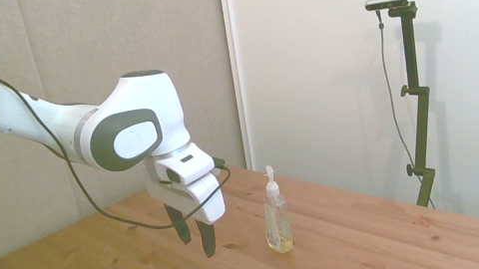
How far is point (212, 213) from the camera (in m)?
0.634
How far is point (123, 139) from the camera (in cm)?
55.5
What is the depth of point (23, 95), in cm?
56.6
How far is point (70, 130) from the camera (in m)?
0.584
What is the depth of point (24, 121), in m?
0.565
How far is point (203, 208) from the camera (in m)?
0.628
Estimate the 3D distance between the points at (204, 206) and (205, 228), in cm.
8.0
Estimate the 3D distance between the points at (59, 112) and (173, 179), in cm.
20.3
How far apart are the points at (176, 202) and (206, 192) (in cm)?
10.2
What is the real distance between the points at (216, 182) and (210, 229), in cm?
10.8
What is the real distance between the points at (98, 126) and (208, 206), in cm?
20.8
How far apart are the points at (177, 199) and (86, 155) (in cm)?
18.8
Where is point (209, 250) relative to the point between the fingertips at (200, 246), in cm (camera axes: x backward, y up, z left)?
4.2, 0.7, -2.3
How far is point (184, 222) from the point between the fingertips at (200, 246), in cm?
5.5
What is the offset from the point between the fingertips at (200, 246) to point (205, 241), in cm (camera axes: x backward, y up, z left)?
5.3, 2.6, -1.7
